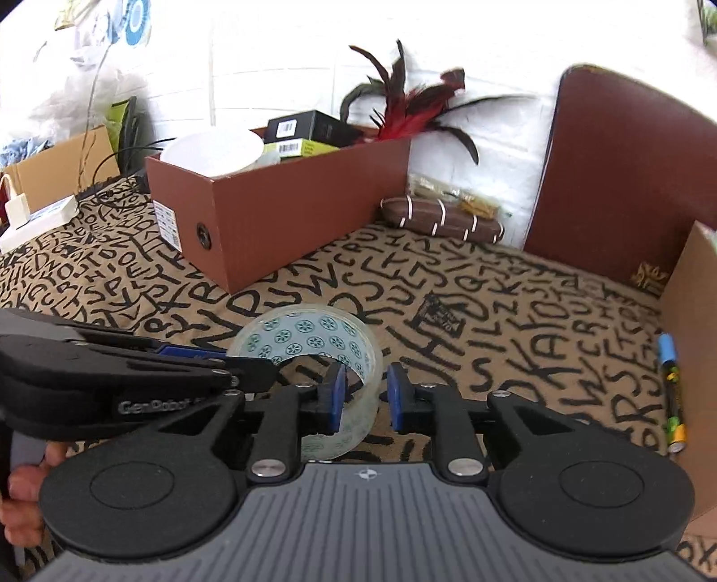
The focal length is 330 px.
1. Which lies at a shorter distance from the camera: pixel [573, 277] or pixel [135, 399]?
Pixel [135, 399].
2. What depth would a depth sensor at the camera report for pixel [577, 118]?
11.3 inches.
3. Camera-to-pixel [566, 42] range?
10.0 inches.
